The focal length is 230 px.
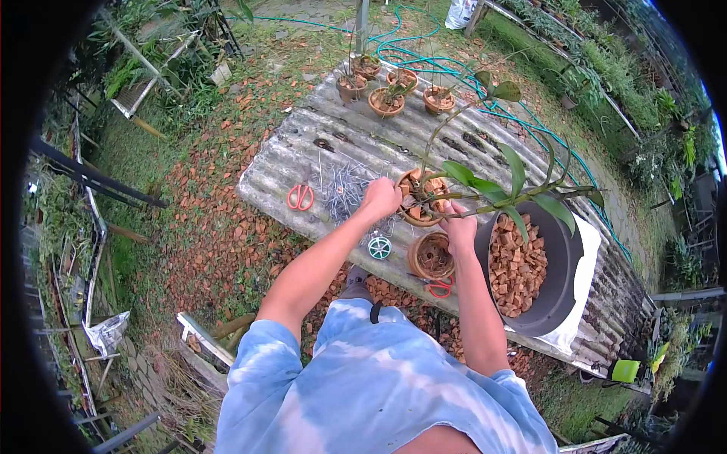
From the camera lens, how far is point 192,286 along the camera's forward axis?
1.216 meters

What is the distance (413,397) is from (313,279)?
0.790 ft

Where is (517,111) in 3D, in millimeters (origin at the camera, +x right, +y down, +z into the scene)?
(1277, -1102, 1621)

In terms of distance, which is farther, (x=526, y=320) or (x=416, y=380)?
(x=526, y=320)

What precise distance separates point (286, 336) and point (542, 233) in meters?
0.925

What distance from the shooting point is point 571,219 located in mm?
245

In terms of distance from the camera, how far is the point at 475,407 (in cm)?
20.1

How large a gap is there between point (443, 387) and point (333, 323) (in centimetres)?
36.8

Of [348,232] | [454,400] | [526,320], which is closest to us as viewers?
[454,400]

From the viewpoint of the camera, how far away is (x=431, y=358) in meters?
0.370

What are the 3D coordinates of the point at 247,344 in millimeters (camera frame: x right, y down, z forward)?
(-173, 150, 250)

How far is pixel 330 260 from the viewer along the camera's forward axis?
1.305 feet

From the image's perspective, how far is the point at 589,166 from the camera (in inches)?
60.58

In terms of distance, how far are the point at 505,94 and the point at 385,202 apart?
0.307 metres

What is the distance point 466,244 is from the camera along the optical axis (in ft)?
1.537

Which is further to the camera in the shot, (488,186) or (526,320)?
(526,320)

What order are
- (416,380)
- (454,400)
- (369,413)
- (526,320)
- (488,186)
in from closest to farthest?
(369,413)
(454,400)
(416,380)
(488,186)
(526,320)

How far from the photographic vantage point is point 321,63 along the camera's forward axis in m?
1.549

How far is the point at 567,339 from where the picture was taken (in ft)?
2.317

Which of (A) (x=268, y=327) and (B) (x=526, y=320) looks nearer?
(A) (x=268, y=327)

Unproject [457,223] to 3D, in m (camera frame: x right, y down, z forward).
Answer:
(0.178, -0.019, 0.493)

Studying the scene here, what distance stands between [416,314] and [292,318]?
1193 mm

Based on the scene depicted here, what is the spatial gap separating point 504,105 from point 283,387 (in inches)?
89.41
